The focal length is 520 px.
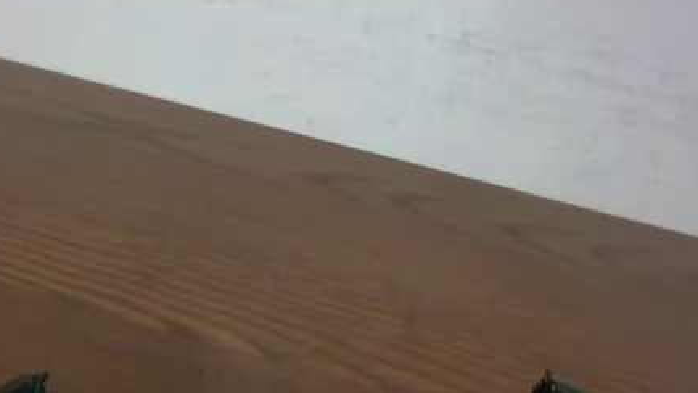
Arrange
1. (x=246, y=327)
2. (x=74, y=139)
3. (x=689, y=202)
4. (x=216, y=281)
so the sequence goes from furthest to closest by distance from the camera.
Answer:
(x=689, y=202) → (x=74, y=139) → (x=216, y=281) → (x=246, y=327)

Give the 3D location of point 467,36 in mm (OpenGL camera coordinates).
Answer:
(121, 167, -570)

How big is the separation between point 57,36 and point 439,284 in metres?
0.526

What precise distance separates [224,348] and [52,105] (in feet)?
1.245

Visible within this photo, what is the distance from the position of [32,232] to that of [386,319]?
0.262 meters

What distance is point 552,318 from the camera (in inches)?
16.81

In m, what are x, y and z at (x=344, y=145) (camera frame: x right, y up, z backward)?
(-0.007, 0.060, -0.633)

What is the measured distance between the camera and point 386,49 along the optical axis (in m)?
0.581

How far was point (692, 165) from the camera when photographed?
0.618 meters

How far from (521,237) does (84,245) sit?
1.314 ft

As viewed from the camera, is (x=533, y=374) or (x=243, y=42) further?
(x=243, y=42)

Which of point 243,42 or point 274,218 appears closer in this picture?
point 274,218

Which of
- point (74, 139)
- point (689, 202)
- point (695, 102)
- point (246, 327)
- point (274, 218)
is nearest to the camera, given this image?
point (246, 327)

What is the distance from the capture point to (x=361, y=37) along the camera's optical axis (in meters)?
0.577

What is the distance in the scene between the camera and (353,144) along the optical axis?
0.634 metres

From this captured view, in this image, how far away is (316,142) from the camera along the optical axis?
608 mm

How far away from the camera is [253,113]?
62.5cm

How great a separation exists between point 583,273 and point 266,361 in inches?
12.88

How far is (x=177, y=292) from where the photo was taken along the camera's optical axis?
34.0 cm

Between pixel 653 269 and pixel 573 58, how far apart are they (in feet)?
0.746

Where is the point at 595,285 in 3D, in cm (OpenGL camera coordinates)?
(21.9, -8.1, -48.7)

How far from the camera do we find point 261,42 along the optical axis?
1.927ft
